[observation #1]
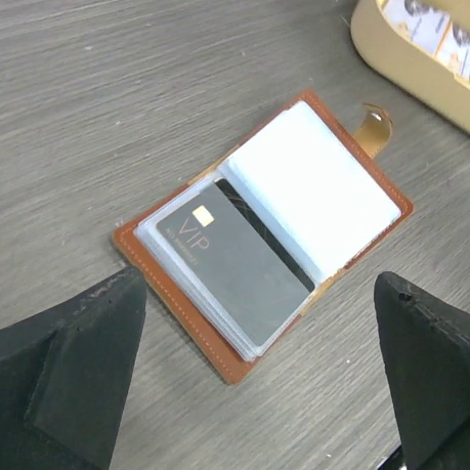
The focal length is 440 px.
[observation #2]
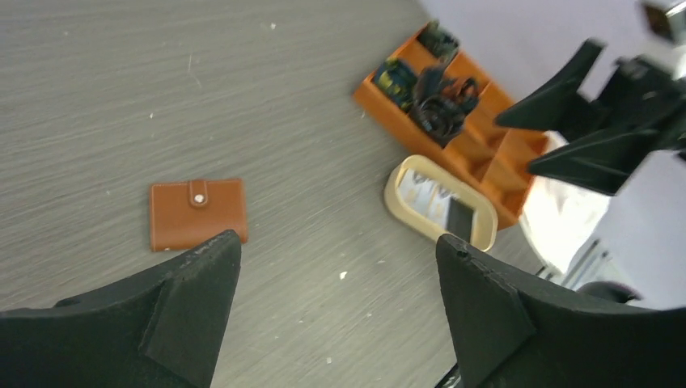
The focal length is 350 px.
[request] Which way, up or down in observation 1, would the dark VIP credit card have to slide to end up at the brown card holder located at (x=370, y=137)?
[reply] up
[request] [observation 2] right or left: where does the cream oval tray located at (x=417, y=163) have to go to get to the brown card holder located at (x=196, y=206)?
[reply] left
